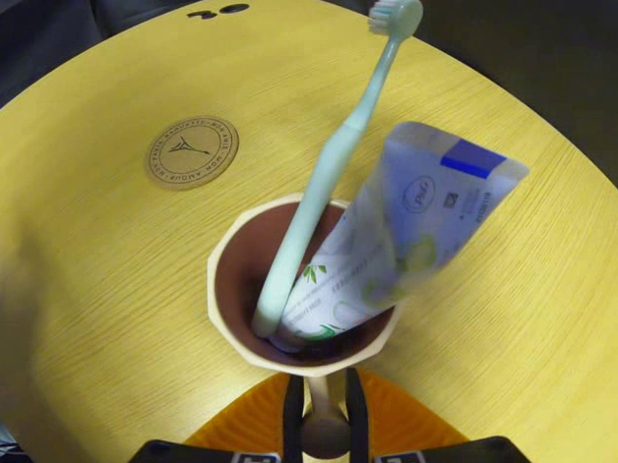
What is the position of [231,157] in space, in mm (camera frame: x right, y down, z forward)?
(-71, -77, 277)

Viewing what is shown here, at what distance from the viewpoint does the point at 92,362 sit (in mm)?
193

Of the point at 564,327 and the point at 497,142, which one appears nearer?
the point at 564,327

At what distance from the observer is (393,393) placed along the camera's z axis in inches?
4.33

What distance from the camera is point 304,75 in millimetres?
334

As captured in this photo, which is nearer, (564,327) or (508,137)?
(564,327)

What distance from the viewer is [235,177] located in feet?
0.876

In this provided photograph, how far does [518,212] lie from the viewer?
24.8cm

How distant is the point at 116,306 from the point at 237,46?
407mm

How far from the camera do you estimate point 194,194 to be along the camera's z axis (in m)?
0.260

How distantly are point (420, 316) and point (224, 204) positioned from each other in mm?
183

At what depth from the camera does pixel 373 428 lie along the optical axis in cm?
8.5

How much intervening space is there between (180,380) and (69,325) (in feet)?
0.397

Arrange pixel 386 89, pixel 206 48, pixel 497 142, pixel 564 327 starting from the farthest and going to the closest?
pixel 206 48, pixel 386 89, pixel 497 142, pixel 564 327

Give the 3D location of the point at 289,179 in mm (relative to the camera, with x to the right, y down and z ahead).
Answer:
(-16, -50, 264)

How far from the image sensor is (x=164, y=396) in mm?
185

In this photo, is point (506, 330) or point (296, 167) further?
point (296, 167)

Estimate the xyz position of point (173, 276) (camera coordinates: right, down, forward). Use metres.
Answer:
(-0.105, 0.040, 0.227)

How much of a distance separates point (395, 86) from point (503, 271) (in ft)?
0.852

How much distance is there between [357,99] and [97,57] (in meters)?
0.515

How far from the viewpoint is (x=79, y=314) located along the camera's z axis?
0.691 ft

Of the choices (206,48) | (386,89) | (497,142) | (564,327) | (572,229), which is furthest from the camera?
(206,48)

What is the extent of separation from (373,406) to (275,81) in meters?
0.363
